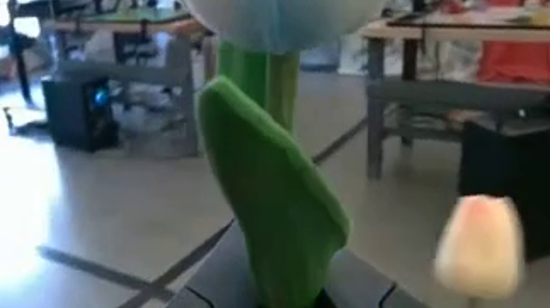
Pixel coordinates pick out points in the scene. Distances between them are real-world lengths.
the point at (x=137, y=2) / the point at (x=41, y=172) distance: 1.33m
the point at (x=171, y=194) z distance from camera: 2.94m
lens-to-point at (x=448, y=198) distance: 2.78m
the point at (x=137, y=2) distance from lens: 3.74m
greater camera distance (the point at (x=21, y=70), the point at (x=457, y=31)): the point at (x=21, y=70)
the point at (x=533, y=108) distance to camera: 2.21m
